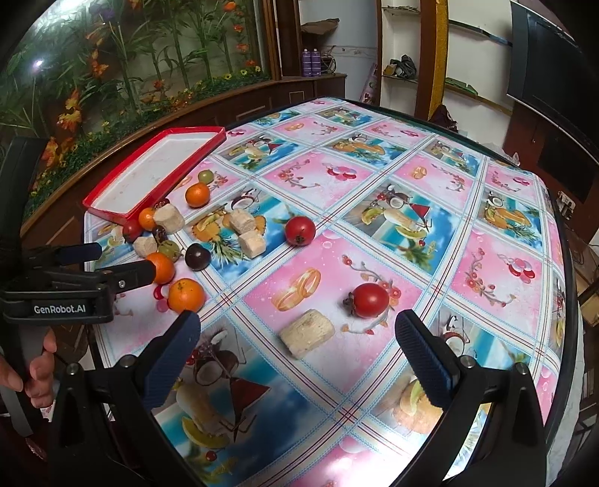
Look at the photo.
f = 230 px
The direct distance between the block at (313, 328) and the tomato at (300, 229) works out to 10.2 cm.
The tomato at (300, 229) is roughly 3.0 cm across.
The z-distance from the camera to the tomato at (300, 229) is 22.2 cm.
